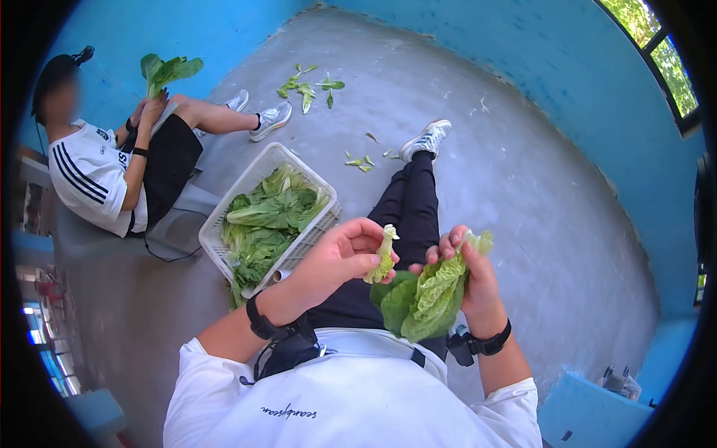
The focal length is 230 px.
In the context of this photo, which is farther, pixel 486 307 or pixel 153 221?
pixel 153 221

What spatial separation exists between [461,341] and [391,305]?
13.6cm

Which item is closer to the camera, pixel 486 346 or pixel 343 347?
pixel 486 346

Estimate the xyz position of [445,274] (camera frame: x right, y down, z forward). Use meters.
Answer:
(0.100, 0.073, 0.256)

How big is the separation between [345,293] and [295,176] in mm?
601

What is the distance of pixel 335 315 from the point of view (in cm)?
47.1

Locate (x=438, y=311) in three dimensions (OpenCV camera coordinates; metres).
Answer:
(0.103, 0.133, 0.279)

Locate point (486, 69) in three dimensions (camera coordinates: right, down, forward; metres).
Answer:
(0.907, -1.049, 1.259)

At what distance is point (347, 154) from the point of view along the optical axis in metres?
1.139

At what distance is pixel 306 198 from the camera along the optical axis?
0.881 metres

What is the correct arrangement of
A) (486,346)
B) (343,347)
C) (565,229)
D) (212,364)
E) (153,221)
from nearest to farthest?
(212,364) → (486,346) → (343,347) → (153,221) → (565,229)

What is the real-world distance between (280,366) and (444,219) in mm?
960

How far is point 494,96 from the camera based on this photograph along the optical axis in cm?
123.7

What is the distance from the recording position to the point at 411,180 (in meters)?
0.881

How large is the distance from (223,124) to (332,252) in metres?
0.878

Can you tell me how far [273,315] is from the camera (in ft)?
0.865

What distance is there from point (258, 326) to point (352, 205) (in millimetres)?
861

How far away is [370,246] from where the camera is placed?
0.977 ft

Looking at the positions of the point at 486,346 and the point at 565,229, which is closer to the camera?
the point at 486,346

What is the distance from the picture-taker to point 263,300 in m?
0.264

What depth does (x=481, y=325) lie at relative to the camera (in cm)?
28.3

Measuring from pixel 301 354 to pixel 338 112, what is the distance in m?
1.169

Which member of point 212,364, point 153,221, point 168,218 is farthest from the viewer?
point 168,218
